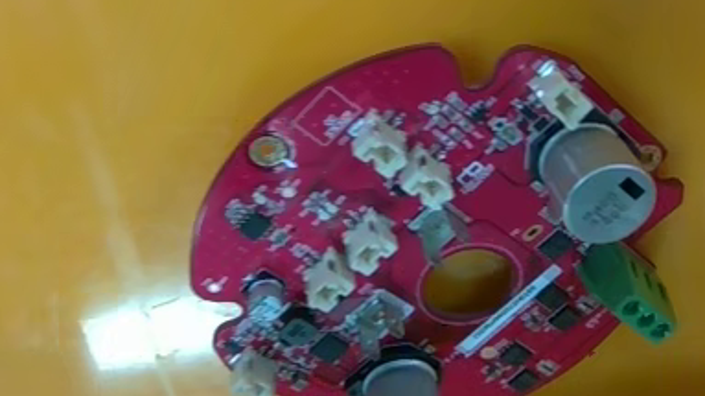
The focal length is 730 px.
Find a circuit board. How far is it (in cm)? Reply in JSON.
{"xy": [341, 220], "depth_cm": 13.1}
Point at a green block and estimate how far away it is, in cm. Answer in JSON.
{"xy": [615, 277], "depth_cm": 13.8}
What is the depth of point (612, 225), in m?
0.121
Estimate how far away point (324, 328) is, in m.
0.142
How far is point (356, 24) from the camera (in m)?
0.131
